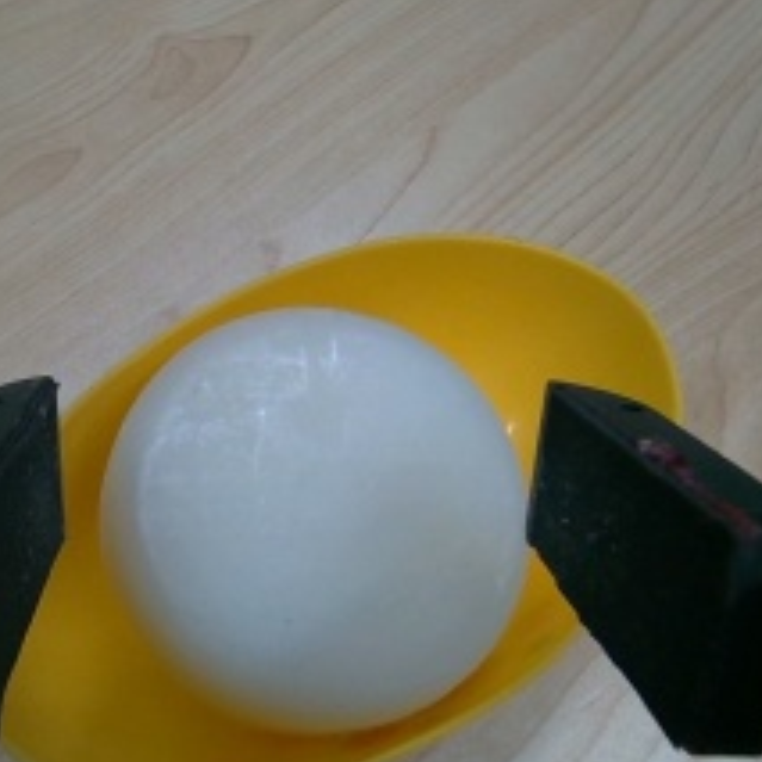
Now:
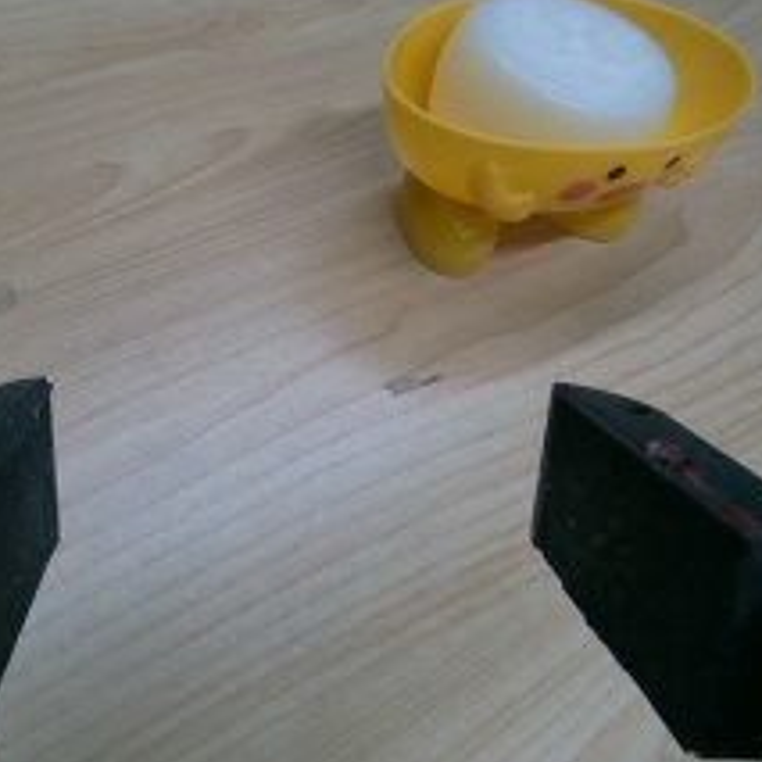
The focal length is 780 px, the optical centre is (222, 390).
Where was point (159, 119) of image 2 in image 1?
out of view
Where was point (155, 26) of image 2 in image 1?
out of view
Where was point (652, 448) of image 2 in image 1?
on the gripper
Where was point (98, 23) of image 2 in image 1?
out of view
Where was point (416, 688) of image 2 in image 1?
out of view
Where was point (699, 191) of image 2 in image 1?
hidden
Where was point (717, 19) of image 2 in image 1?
[626, 32]
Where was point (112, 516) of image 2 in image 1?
out of view
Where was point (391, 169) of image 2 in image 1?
hidden
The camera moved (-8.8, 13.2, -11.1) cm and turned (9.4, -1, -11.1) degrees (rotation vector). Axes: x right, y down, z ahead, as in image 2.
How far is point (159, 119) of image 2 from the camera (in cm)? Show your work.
Match in image 1: out of view, so can't triangulate
Depth ≈ 27.3 cm
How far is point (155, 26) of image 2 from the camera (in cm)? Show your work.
Match in image 1: out of view, so can't triangulate
Depth ≈ 30.5 cm
